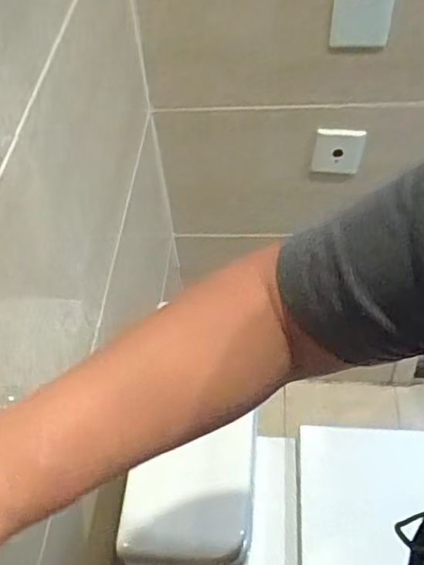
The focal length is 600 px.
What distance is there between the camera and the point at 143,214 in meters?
1.227

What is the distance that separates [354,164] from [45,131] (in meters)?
0.604

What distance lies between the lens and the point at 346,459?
1018 mm

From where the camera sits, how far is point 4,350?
0.859m

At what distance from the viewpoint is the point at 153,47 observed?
0.969m

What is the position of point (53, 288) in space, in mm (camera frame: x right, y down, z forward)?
(-231, 9, 880)

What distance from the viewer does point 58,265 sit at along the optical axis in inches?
34.03

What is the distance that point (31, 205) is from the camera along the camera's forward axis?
77.3cm

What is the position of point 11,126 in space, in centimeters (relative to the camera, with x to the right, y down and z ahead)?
(-16.7, -12.9, 51.3)

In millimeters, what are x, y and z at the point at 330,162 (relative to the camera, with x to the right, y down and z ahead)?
(215, -215, 1121)

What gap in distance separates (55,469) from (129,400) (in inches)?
2.13

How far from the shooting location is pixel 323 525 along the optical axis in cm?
96.5

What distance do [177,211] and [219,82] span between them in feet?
0.991

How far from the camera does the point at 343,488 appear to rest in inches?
39.18

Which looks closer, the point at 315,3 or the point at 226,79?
the point at 315,3

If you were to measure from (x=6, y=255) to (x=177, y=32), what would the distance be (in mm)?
434

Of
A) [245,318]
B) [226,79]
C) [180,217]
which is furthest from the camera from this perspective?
[180,217]

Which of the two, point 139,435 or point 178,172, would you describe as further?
point 178,172

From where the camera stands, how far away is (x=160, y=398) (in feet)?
1.111

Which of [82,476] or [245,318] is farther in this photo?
[245,318]

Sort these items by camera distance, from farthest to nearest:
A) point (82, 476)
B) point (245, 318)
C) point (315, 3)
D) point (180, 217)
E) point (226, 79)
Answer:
1. point (180, 217)
2. point (226, 79)
3. point (315, 3)
4. point (245, 318)
5. point (82, 476)

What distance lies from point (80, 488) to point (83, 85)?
576mm

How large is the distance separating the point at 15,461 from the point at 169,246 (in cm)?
99.9
